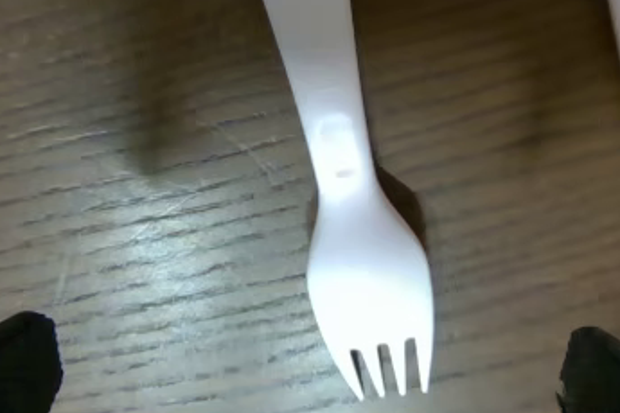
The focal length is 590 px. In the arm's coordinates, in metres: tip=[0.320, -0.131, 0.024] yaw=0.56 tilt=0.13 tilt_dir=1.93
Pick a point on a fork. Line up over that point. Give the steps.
Fork: pixel (369, 273)
Going straight down, the gripper lands at: (302, 272)
Offset right in the image: about 0.014 m
Offset up in the image: about 0.000 m
Image right, in the arm's axes = (cos(yaw), sin(yaw)) = (cos(0.56), sin(0.56)) = (0.847, 0.531)
Image up, in the arm's axes = (-sin(yaw), cos(yaw)) = (-0.531, 0.847)
Move = offset right * image right + offset up * image up = 0.014 * (0.847, 0.531) + 0.000 * (-0.531, 0.847) = (0.012, 0.007) m
Target = tip + move = (0.320, -0.131) + (0.012, 0.007) = (0.332, -0.124) m
Distance to move = sqrt(0.012^2 + 0.007^2) = 0.014 m
Lined up before the move (within 0.02 m)? 0.014 < 0.02, so yes
